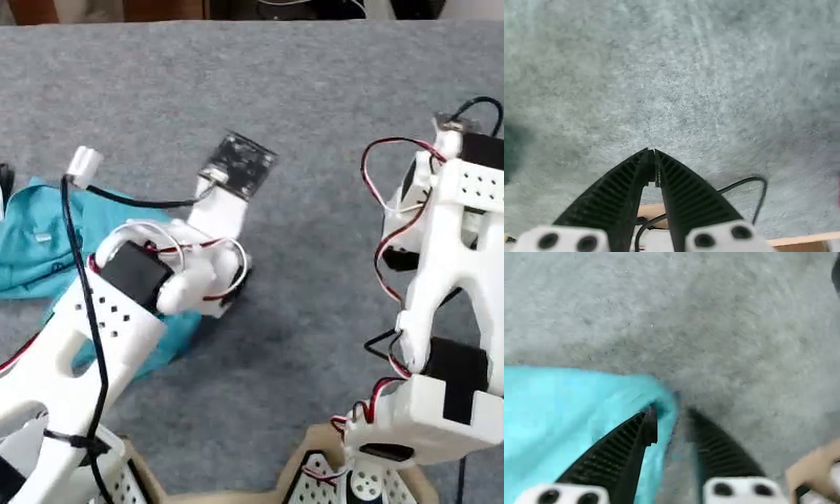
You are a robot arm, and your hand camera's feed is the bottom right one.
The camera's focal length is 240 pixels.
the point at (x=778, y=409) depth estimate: 0.238 m
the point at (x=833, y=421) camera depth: 0.236 m
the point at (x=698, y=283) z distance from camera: 0.251 m
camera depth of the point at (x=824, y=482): 0.232 m
